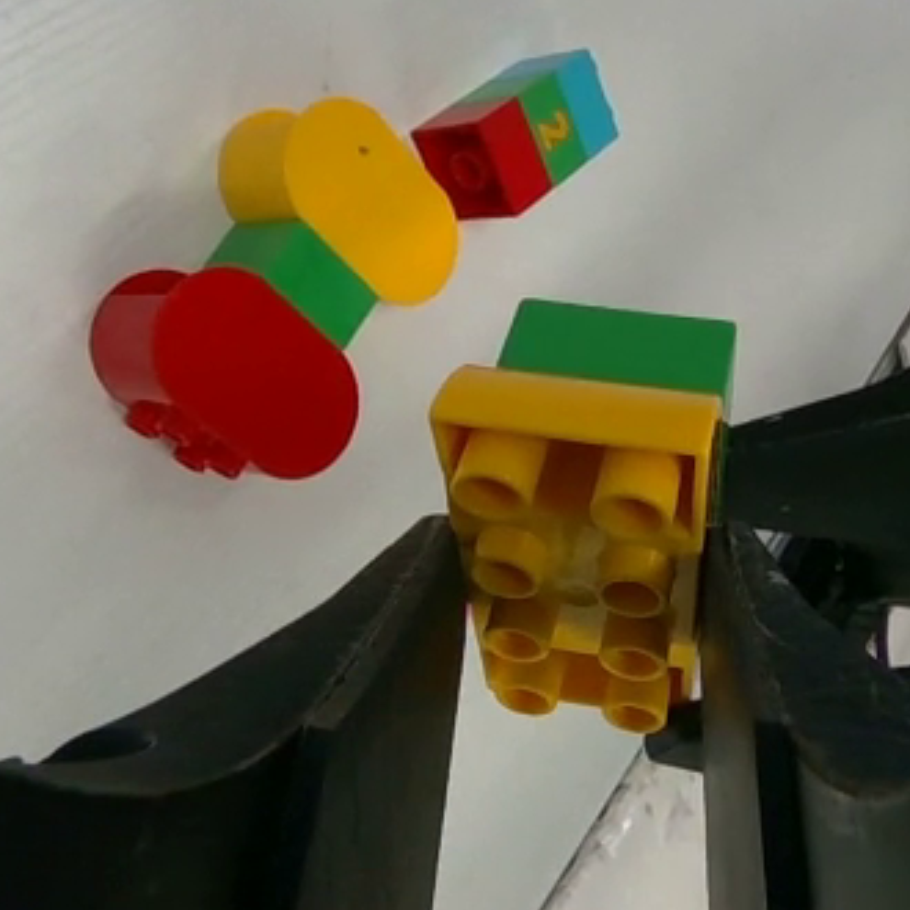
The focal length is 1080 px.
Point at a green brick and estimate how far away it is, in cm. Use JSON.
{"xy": [282, 252], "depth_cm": 26.7}
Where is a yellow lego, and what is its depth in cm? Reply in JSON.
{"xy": [577, 475], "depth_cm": 12.2}
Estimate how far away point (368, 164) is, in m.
0.284
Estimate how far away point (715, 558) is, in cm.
12.7
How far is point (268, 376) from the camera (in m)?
0.266
